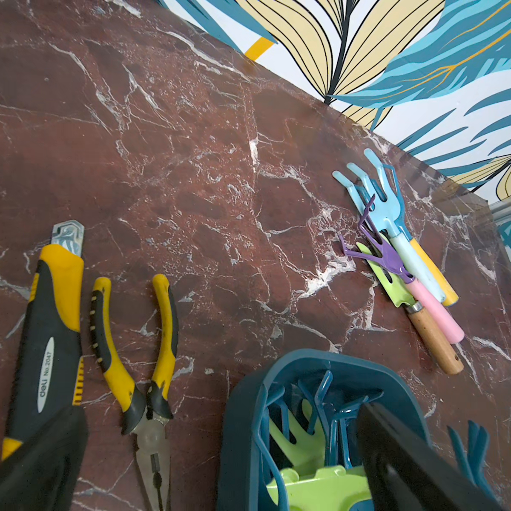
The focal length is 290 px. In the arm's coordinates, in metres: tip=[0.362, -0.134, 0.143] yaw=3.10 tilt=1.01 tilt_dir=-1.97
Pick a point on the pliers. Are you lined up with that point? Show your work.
Pliers: pixel (146, 412)
Where the gripper would land if lowered vertically: (135, 409)
Error right in the image ≈ 0.008 m
Error up in the image ≈ -0.002 m
Image right, in the arm's axes = (cos(yaw), sin(yaw)) = (cos(3.10), sin(3.10)) = (-0.999, 0.042)
Image up, in the arm's axes = (-sin(yaw), cos(yaw)) = (-0.042, -0.999)
Move = error right · image right + error up · image up = 0.008 · (-0.999, 0.042) + (-0.002) · (-0.042, -0.999) = (-0.008, 0.002) m
Goal = tip + move = (0.362, -0.134) + (-0.008, 0.002) = (0.354, -0.132) m
Length of the move = √((-0.008)² + 0.002²) = 0.008 m
Lined up (within 0.02 m)? 0.008 < 0.02, so yes
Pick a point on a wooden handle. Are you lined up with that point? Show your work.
Wooden handle: pixel (435, 341)
Where the gripper would land if lowered vertically: (135, 409)
Error right in the image ≈ 0.359 m
Error up in the image ≈ 0.067 m
Image right, in the arm's axes = (cos(yaw), sin(yaw)) = (cos(3.10), sin(3.10)) = (-0.999, 0.042)
Image up, in the arm's axes = (-sin(yaw), cos(yaw)) = (-0.042, -0.999)
Move = error right · image right + error up · image up = 0.359 · (-0.999, 0.042) + 0.067 · (-0.042, -0.999) = (-0.361, -0.052) m
Goal = tip + move = (0.362, -0.134) + (-0.361, -0.052) = (0.001, -0.186) m
Length of the move = √((-0.361)² + (-0.052)²) = 0.365 m
Lined up (within 0.02 m)? 0.365 ≥ 0.02, so no
